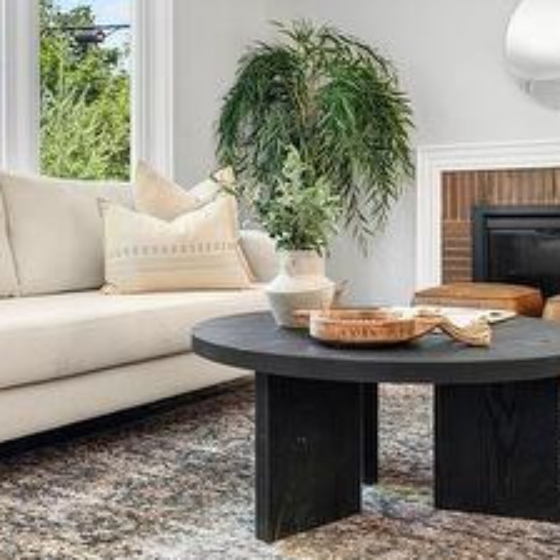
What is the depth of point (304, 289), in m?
2.08
